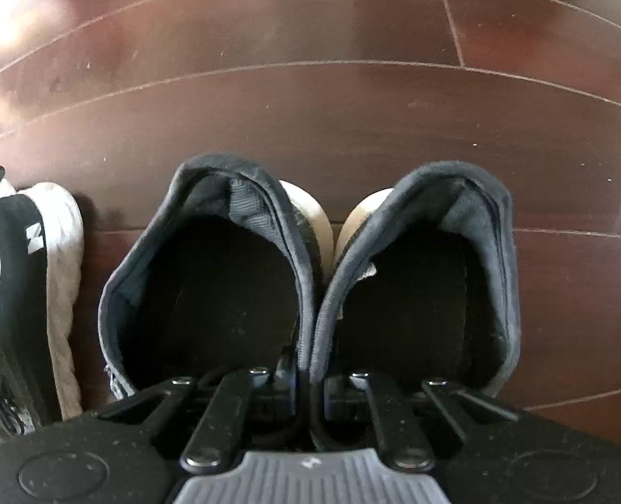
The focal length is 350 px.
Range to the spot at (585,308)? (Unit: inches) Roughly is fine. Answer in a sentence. That's 6 in.
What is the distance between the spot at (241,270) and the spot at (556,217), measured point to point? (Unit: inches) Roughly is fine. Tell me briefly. roughly 7 in
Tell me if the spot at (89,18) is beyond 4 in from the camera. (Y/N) Y.
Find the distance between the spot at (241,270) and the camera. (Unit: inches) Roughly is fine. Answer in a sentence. Its depth is about 6 in.
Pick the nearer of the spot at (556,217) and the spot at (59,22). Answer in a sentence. The spot at (556,217) is nearer the lens.
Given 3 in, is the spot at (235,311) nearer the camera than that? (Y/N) N.
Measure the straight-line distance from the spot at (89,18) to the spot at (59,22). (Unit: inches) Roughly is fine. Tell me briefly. Around 2 in.
